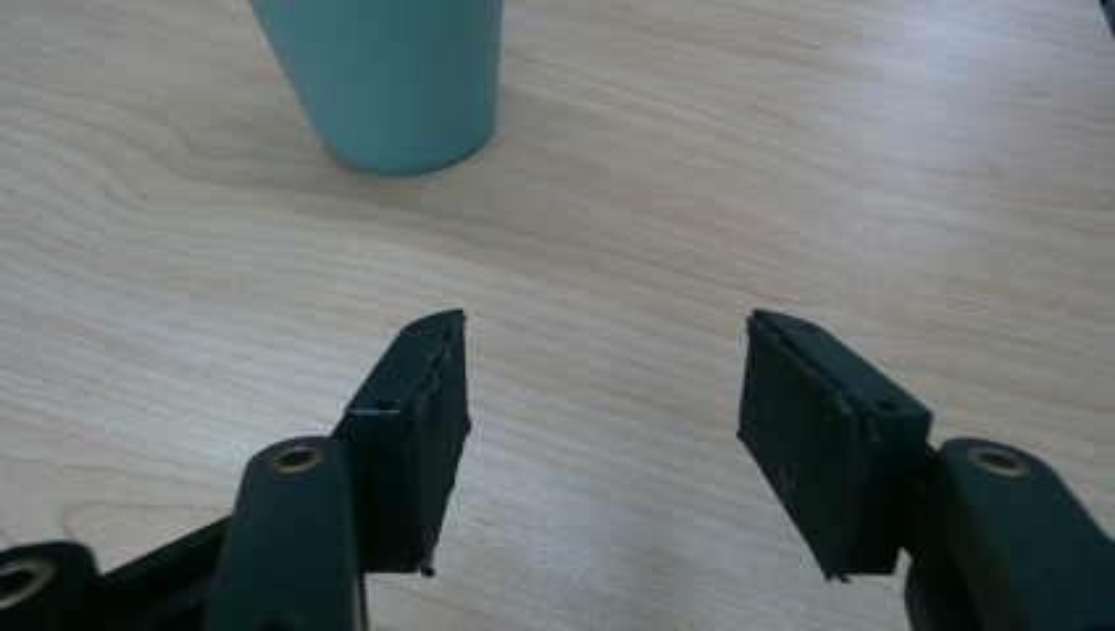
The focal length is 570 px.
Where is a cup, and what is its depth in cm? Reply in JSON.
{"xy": [382, 80], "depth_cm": 17.1}
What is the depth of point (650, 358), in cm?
16.7
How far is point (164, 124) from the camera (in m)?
0.216
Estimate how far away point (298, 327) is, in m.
0.168
